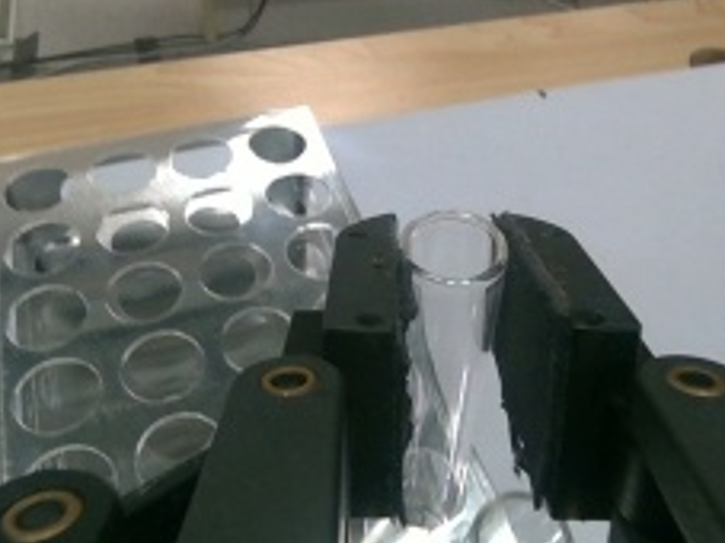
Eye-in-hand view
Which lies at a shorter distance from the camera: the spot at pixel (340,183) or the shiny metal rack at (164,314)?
Looks like the shiny metal rack at (164,314).

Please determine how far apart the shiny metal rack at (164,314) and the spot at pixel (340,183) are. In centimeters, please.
Roughly 6.6 centimeters in a straight line.

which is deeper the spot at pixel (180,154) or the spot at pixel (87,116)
Looks like the spot at pixel (87,116).

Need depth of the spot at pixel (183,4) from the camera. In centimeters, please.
165.3 centimeters.

